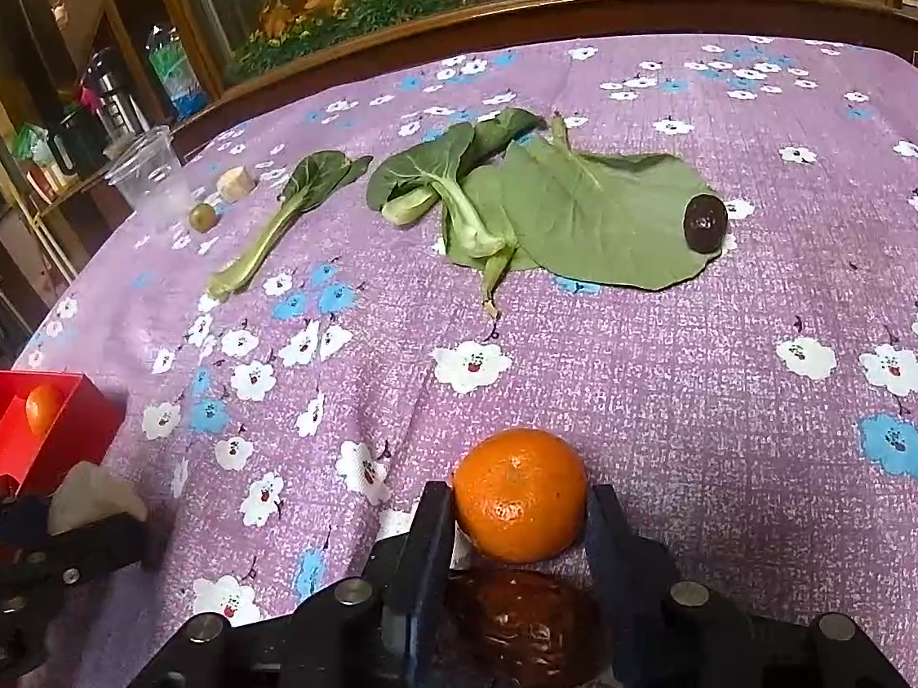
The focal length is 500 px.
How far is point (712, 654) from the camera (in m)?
0.06
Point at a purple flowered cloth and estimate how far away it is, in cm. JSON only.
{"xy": [904, 413], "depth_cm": 12.4}
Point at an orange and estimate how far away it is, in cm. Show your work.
Location: (519, 486)
Edges: (509, 429), (532, 561)
Span in the image = √((532 − 509)² + (561 − 429)²) = 134 px
Actual span ≈ 3.2 cm
Distance = focal length × actual span ÷ span in the image = 500 × 3.2 ÷ 134 = 11.9 cm
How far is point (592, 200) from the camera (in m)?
0.22
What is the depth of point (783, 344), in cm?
15.3
